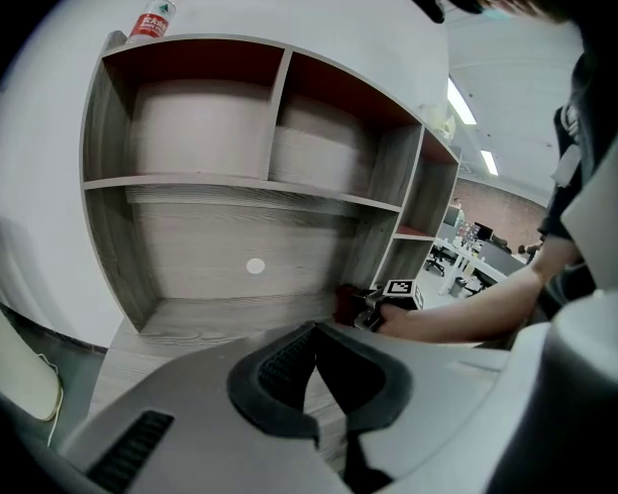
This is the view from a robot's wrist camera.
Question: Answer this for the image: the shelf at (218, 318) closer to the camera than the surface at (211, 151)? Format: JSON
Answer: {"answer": false}

